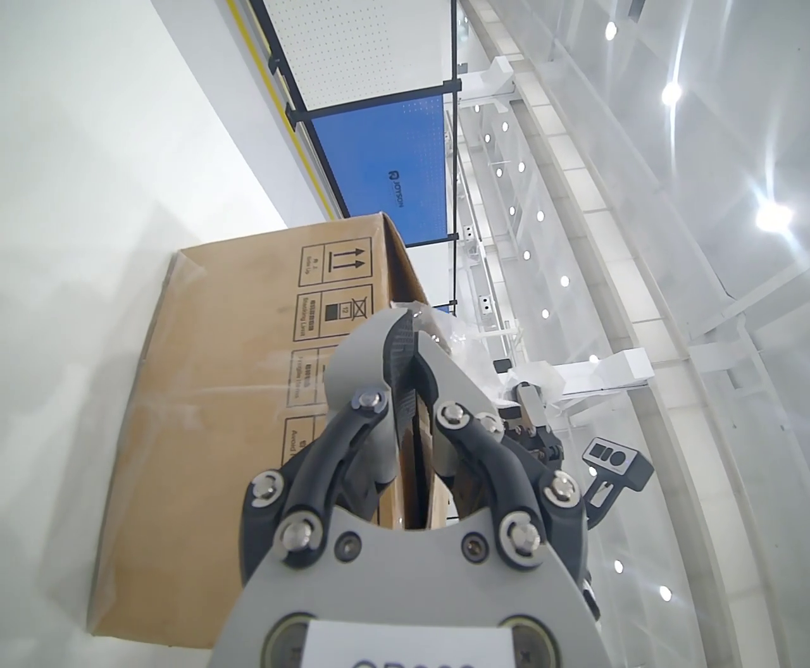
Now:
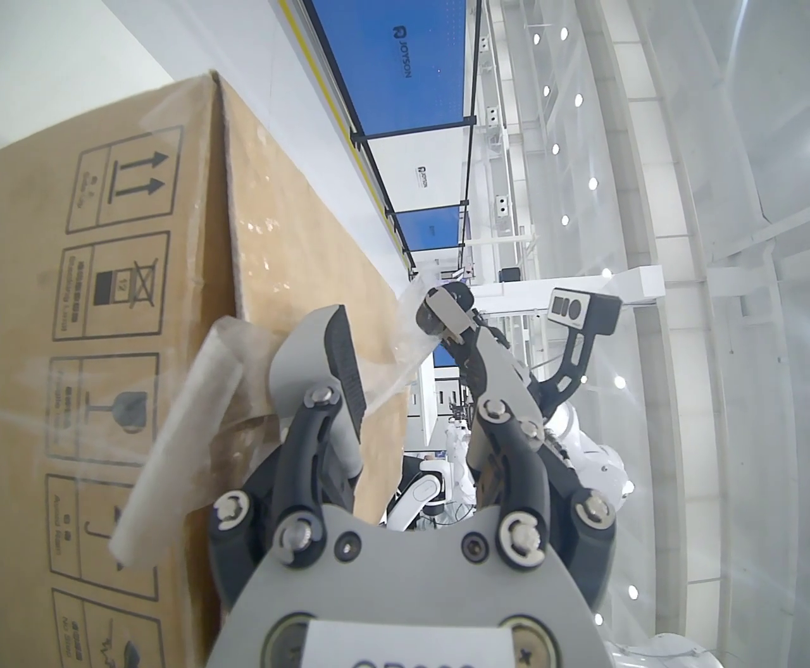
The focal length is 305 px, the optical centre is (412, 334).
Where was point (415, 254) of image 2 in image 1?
hidden
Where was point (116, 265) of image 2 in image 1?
[339, 301]
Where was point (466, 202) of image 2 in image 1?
[454, 302]
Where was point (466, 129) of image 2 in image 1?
[450, 243]
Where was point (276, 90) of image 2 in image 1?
[295, 218]
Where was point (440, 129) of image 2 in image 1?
[428, 244]
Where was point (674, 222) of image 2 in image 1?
[645, 308]
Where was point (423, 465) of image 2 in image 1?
hidden
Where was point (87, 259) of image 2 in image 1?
[317, 298]
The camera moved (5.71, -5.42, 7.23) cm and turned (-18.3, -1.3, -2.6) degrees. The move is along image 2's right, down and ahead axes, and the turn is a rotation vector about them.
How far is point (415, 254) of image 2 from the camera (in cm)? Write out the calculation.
In image 1: hidden, so can't triangulate
Depth ≈ 551.7 cm
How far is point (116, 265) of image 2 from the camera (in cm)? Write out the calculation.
In image 1: (339, 301)
Lens distortion: too large to triangulate
Depth ≈ 9.1 cm
